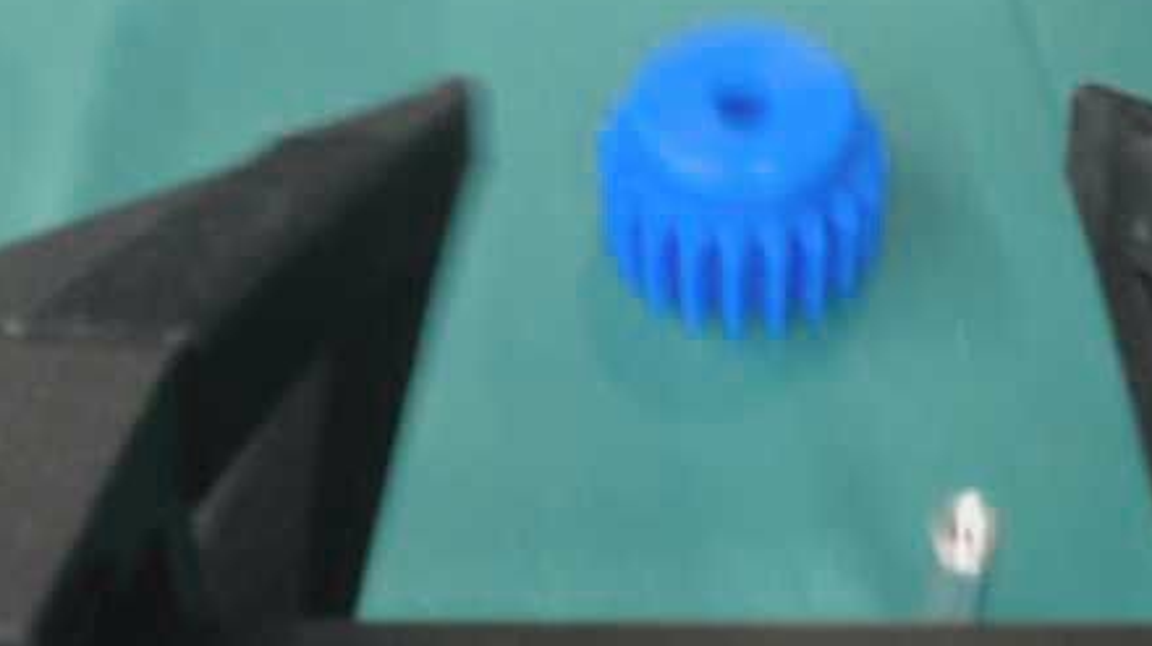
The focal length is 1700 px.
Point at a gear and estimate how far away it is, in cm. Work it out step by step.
Location: (737, 173)
Edge pixels: (742, 24), (742, 336)
Size in pixels = 336 - 24 = 312 px
True size ≈ 7.0 cm
Distance from the camera = focal length · true size / size in pixels = 1700 · 7.0 / 312 = 38.1 cm
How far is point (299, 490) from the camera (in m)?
0.122
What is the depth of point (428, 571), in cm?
33.7
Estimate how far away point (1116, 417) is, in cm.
36.4
